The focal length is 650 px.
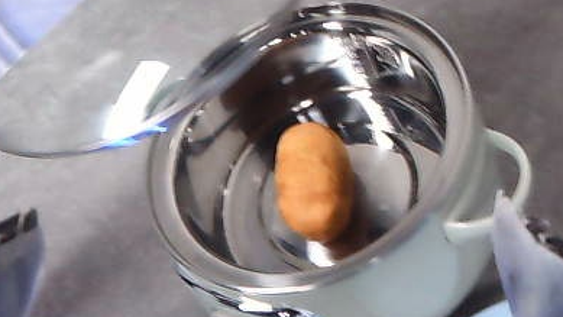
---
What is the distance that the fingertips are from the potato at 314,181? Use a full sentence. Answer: From the end effector fingertips to the potato at 314,181 it is 327 mm.
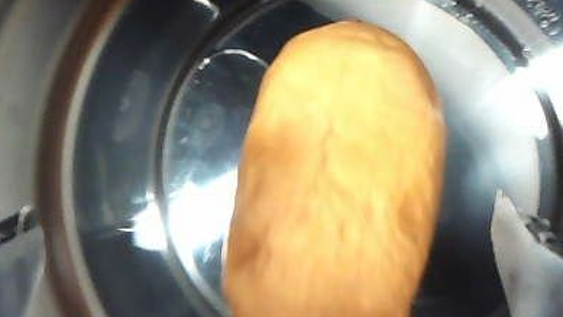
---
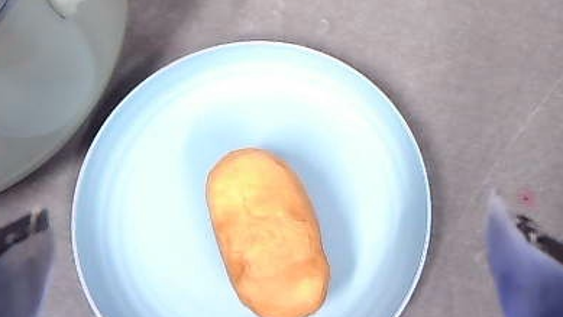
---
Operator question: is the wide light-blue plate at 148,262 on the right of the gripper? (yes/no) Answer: no
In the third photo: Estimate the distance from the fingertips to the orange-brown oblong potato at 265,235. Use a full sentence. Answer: The Euclidean distance from the gripper fingertips to the orange-brown oblong potato at 265,235 is 191 mm.
